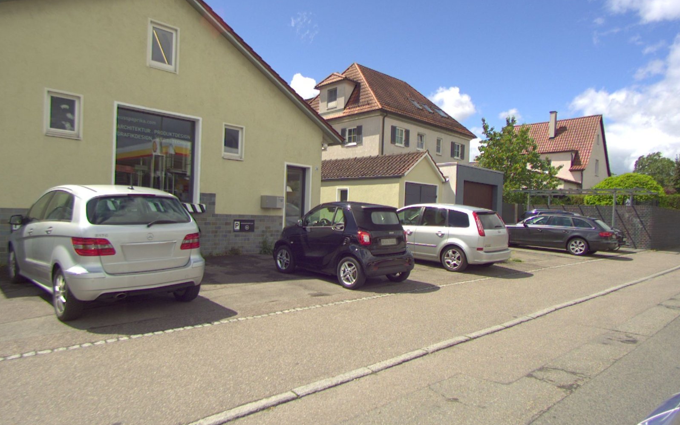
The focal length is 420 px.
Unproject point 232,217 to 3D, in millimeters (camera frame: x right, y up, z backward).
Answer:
(-2885, -138, -11182)

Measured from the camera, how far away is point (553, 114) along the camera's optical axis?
42.4m

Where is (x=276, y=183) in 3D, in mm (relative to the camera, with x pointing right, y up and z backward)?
(-1860, 801, -12210)

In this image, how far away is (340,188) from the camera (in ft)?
61.5

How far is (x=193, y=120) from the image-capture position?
413 inches

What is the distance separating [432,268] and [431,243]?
701 mm

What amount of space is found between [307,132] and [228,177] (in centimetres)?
313

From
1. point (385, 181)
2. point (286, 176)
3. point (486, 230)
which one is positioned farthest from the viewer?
point (385, 181)

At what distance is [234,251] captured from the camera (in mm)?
11194

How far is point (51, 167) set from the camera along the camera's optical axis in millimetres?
8154

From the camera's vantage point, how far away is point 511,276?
10094 millimetres

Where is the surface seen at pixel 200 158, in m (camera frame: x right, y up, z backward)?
(-3.53, 1.31, -10.51)

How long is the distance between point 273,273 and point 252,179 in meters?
3.68

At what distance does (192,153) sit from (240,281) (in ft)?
14.6

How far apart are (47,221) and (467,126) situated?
33.5 meters

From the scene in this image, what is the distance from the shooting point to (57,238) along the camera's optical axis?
500 cm

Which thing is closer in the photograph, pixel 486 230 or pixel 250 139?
pixel 486 230

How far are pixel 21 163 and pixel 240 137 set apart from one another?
16.7 feet

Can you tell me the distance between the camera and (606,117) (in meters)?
41.0

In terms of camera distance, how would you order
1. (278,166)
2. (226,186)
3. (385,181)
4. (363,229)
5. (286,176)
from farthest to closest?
(385,181) > (286,176) > (278,166) > (226,186) > (363,229)

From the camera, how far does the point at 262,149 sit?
11831 mm

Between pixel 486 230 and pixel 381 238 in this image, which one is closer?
pixel 381 238

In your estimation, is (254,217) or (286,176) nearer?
(254,217)
